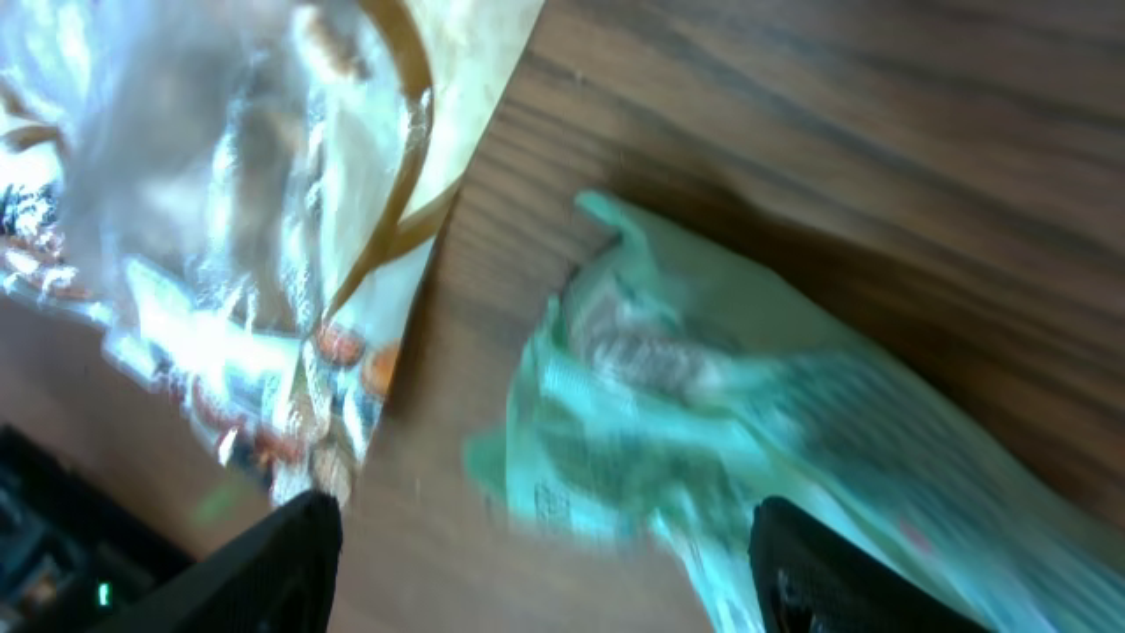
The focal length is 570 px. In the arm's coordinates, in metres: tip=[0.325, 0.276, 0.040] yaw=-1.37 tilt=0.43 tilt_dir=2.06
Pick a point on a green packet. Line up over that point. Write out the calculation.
Green packet: pixel (705, 401)
Spot straight below the gripper: (606, 432)
Offset right in the picture ≈ 0.018 m
Offset up in the picture ≈ 0.013 m
Picture right, in the arm's axes = (cos(yaw), sin(yaw)) = (cos(-1.37), sin(-1.37)) = (0.199, -0.980)
Picture up, in the arm's axes = (-sin(yaw), cos(yaw)) = (0.980, 0.199)
Move = offset right × picture right + offset up × picture up = 0.018 × (0.199, -0.980) + 0.013 × (0.980, 0.199) = (0.016, -0.015) m
Target = tip + move = (0.325, 0.276) + (0.016, -0.015) = (0.341, 0.261) m
Distance to move = √(0.016² + (-0.015)²) = 0.022 m
Lined up to begin with (within 0.02 m)? 0.022 ≥ 0.02, so no
